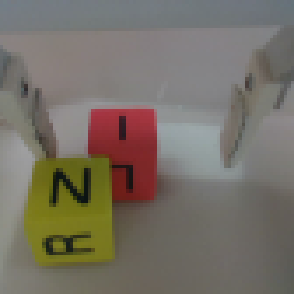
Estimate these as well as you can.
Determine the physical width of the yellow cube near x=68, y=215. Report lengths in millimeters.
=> About 33 millimeters.
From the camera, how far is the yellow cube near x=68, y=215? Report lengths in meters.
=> About 0.143 meters.
